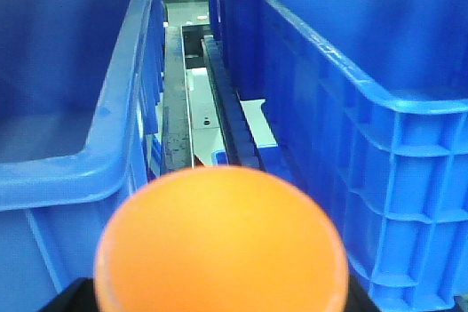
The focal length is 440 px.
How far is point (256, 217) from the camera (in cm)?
8.6
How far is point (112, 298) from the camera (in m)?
0.077
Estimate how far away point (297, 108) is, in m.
0.442
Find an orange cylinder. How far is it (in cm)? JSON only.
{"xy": [220, 253], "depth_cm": 8.0}
